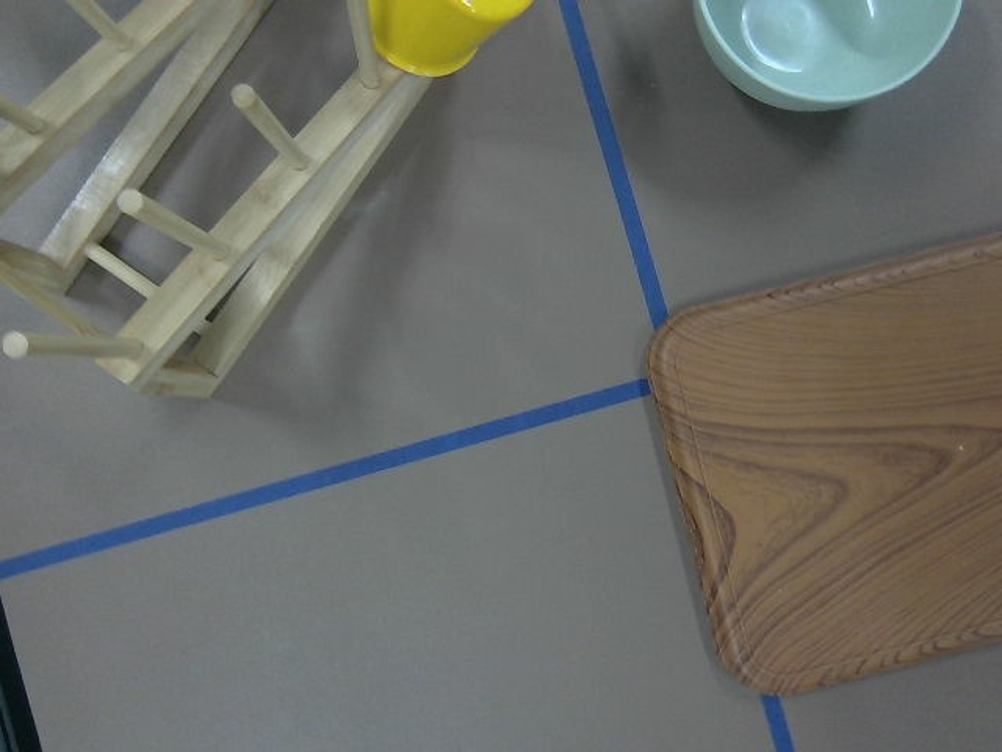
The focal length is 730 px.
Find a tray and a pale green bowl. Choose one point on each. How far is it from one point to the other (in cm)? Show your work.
Tray: pixel (830, 408), depth ≈ 39.2 cm
Pale green bowl: pixel (791, 54), depth ≈ 40.5 cm
Difference across the image ≈ 19.8 cm
Depth difference = 40.5 - 39.2 = 1.3 cm
Straight-line distance = √(difference across the image² + depth difference²) = √(19.8² + 1.3²) = 19.8 cm
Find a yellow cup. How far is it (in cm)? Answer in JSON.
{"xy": [429, 38], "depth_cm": 33.6}
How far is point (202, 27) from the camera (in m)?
0.394
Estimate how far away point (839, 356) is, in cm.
39.3
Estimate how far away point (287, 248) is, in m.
0.392
